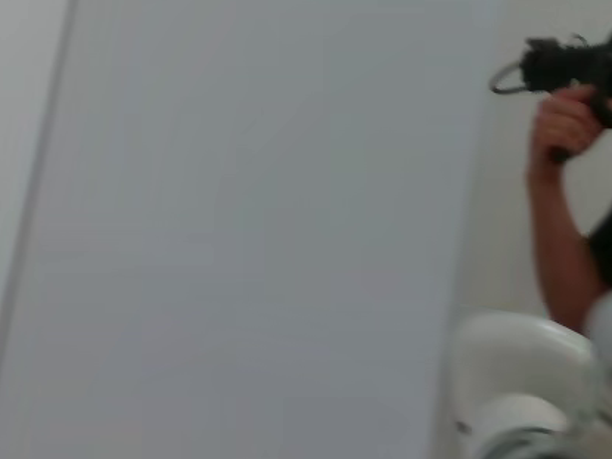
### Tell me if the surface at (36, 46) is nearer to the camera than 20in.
No

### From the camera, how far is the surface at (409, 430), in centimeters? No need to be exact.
Maybe 76cm.

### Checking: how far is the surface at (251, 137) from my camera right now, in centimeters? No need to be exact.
77cm or so.

